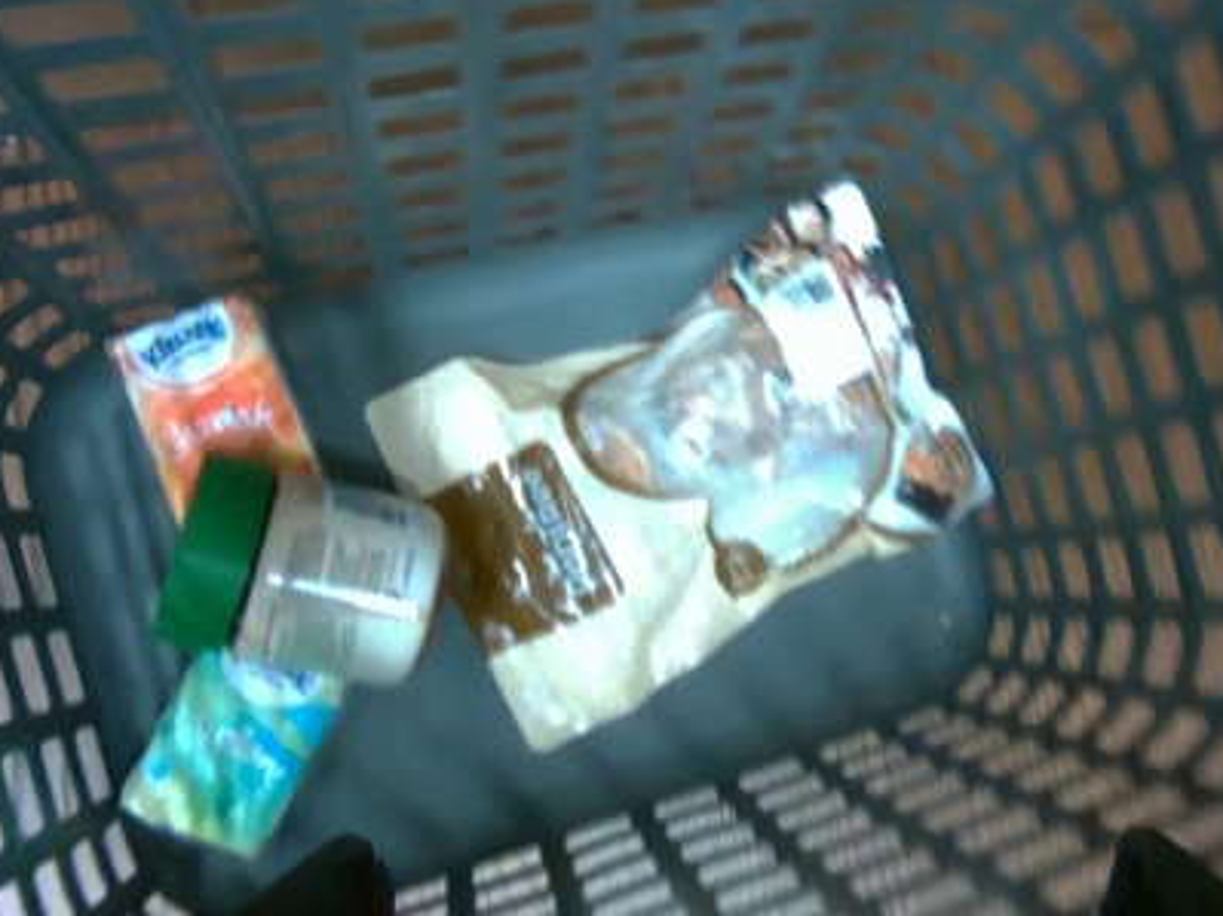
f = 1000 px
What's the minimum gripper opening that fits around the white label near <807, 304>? roughly 33mm
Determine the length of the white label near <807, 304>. roughly 51mm
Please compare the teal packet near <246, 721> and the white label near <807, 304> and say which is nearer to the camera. the teal packet
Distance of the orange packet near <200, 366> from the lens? roughly 357mm
